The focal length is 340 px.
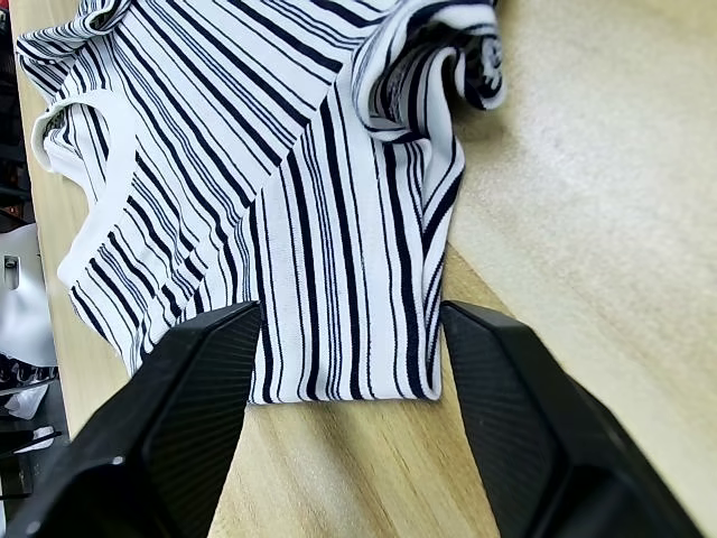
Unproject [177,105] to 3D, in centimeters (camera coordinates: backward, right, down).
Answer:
(-18.3, -9.5, -9.8)

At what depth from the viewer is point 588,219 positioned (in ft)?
0.256

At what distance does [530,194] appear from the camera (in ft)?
0.282

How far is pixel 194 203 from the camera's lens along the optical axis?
165 mm

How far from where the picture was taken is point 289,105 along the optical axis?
135mm

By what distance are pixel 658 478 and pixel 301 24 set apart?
170mm

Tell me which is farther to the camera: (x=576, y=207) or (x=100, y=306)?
(x=100, y=306)

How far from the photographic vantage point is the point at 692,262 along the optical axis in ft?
0.220

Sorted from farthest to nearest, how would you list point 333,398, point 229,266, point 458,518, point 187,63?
point 187,63 > point 229,266 > point 333,398 > point 458,518

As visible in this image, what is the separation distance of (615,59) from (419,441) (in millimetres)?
107

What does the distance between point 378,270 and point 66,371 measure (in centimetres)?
24.0

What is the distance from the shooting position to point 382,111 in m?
0.100

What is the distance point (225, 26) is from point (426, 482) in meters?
0.211

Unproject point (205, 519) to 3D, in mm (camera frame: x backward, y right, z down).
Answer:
(-70, -31, 47)

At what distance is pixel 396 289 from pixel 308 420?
0.194 ft

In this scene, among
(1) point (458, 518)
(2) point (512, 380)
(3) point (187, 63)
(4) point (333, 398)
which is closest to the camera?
(2) point (512, 380)

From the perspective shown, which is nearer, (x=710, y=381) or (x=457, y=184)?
(x=710, y=381)

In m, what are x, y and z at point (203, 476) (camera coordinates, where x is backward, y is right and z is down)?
(-0.068, -0.031, 0.038)

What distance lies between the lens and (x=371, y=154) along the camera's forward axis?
10.8 centimetres

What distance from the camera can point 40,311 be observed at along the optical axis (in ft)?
0.855

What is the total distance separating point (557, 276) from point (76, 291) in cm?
25.3

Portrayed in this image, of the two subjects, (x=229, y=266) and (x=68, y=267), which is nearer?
(x=229, y=266)

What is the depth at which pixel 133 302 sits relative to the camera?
7.26 inches
